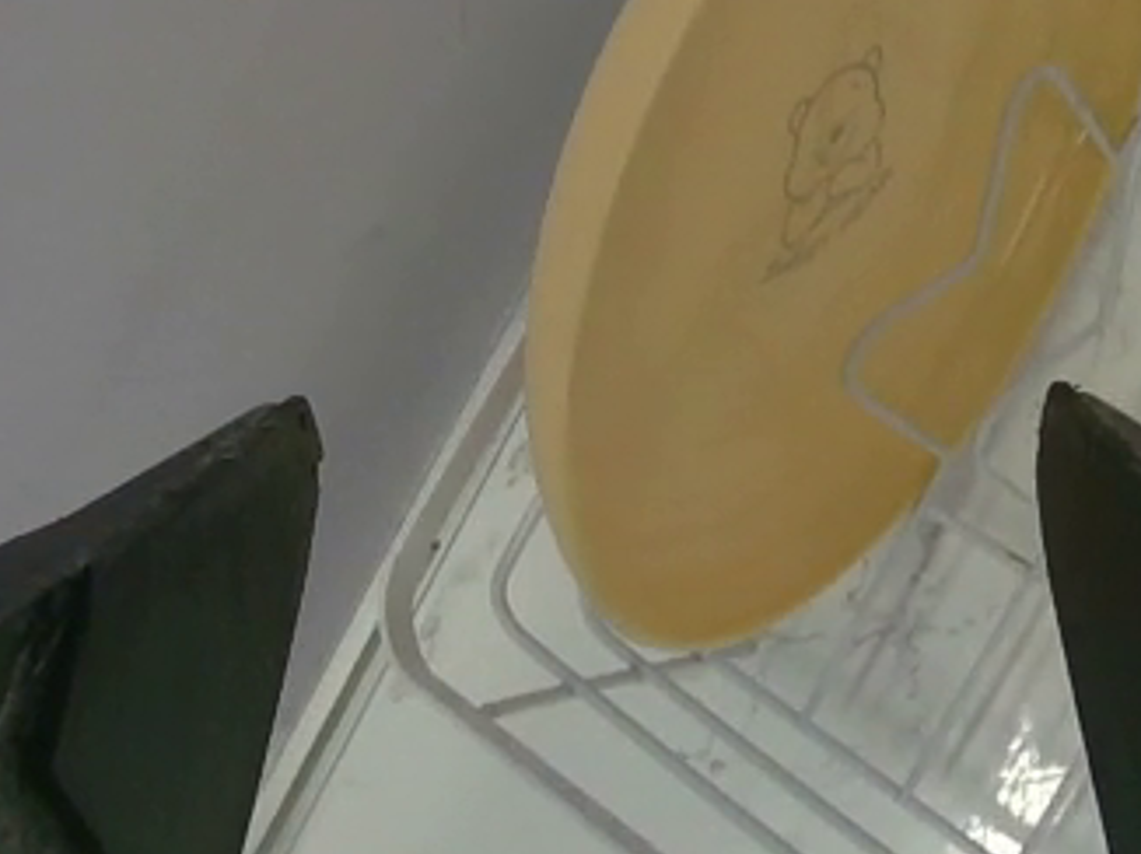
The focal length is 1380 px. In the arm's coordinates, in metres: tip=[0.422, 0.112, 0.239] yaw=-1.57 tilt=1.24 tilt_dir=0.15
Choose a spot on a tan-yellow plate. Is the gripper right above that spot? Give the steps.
Tan-yellow plate: pixel (862, 166)
Where the gripper would land: (1030, 598)
Gap right in the picture ≈ -0.011 m
Gap up in the picture ≈ 0.080 m
Picture right, in the arm's axes = (cos(yaw), sin(yaw)) = (cos(-1.57), sin(-1.57)) = (0.001, -1.000)
Picture up, in the arm's axes = (-sin(yaw), cos(yaw)) = (1.000, 0.001)
Move = gap right · picture right + gap up · picture up = -0.011 · (0.001, -1.000) + 0.080 · (1.000, 0.001) = (0.080, 0.011) m
Target = tip + move = (0.422, 0.112) + (0.080, 0.011) = (0.502, 0.123) m
Distance to move = √(0.080² + 0.011²) = 0.081 m
Lined up (within 0.02 m)? 0.081 ≥ 0.02, so no
